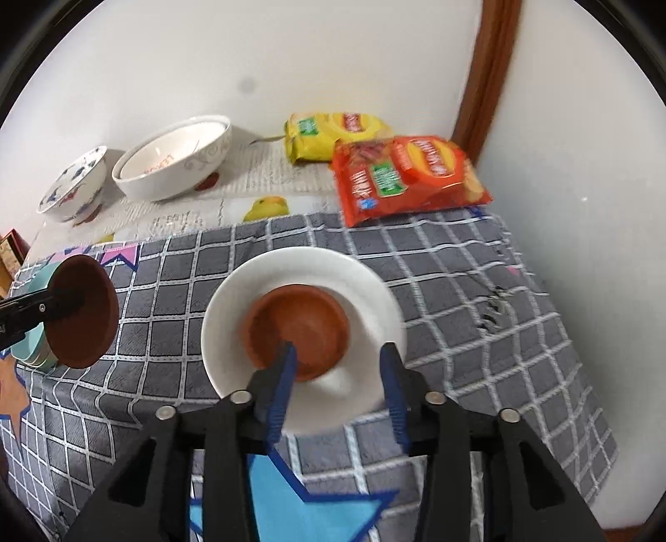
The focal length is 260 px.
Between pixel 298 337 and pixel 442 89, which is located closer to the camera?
pixel 298 337

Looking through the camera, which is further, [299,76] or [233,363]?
[299,76]

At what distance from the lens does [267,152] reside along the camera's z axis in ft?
1.19

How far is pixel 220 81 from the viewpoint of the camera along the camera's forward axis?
29.4cm

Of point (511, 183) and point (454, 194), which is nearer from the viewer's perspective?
point (454, 194)

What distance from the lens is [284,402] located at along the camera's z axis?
8.3cm

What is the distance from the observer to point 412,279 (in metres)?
0.23

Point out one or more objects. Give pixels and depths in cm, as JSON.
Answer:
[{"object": "small white bowl", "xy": [370, 312], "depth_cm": 16.8}]

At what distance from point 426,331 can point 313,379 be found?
3.96 inches

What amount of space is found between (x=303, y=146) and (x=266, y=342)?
0.872ft

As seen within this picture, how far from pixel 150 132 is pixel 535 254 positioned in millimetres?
728

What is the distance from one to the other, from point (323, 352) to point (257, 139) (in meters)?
0.40

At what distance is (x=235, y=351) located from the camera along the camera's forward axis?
0.494 feet

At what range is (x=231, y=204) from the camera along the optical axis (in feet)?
0.91

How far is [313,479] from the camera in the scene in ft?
0.46

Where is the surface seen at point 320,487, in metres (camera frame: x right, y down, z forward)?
(-0.012, 0.140, 0.136)

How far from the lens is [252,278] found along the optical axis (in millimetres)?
170

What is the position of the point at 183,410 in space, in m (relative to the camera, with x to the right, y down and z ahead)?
(-0.116, 0.095, 0.150)
